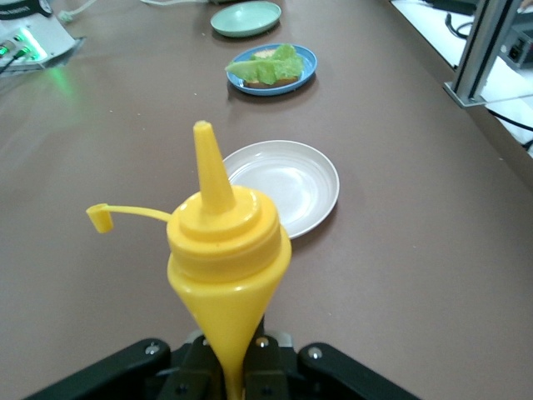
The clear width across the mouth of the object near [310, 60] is 188 millimeters.
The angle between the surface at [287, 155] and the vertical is 66 degrees.
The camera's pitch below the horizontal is 49 degrees.
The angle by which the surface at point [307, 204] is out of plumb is 85 degrees.
